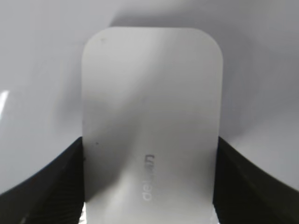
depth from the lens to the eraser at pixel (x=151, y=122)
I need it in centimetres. 9.8 centimetres
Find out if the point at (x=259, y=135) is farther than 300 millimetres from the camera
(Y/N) N
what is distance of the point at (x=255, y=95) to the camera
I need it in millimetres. 130 millimetres
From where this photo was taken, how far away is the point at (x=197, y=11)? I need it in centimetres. 12.3 centimetres
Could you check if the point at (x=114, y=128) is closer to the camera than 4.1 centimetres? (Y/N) N
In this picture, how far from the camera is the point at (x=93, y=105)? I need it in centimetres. 9.9 centimetres
